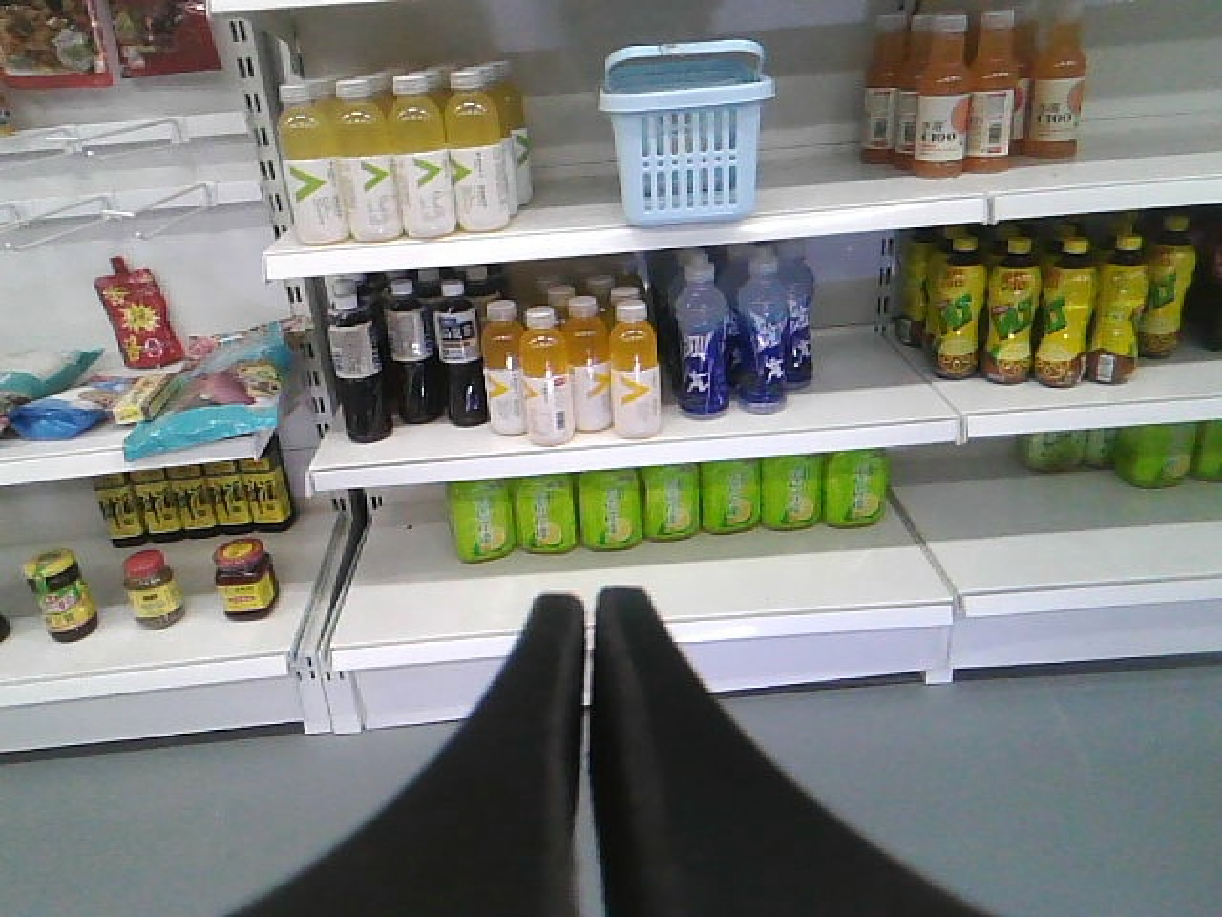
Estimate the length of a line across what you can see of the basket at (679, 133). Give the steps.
Physical size ≈ 16.7 cm
Opposite edges: (613, 137), (760, 129)
Apparent size = √((760 - 613)² + (137 - 129)²) = 147 px
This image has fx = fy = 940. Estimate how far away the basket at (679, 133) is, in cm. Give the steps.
Distance = focal length · physical size / apparent size = 940 · 16.7 / 147 = 106.8 cm
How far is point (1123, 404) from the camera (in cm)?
127.0
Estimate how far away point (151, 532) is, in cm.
162.6
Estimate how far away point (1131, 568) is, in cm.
135.6
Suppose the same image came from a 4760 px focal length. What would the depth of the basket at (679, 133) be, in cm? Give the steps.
Distance = focal length · physical size / apparent size = 4760 · 16.7 / 147 = 540.8 cm
